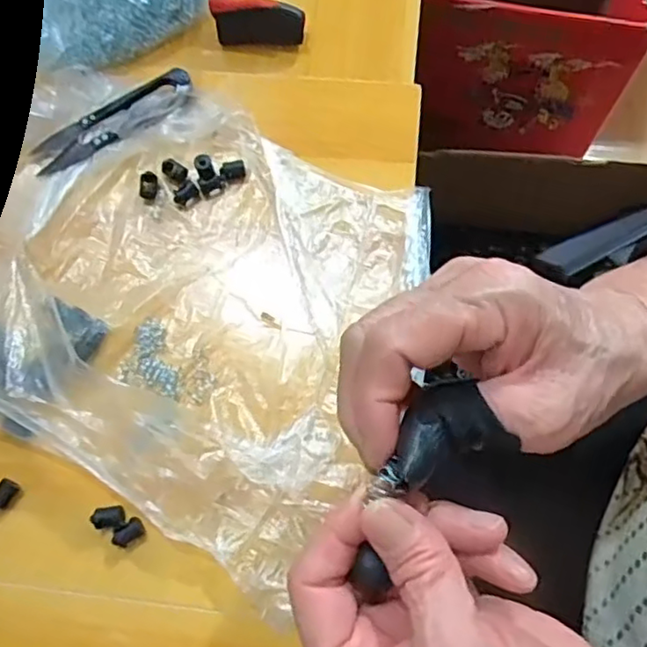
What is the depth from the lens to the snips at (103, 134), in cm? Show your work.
Opposite edges: (35, 158), (190, 77)
Physical size across the line of sight ~ 10.2 cm
Size in pixels = sqrt((190 - 35)**2 + (158 - 77)**2) = 175 px
Focal length ~ 620 px
Distance = focal length * physical size / size in pixels = 620 * 10.2 / 175 = 36.1 cm
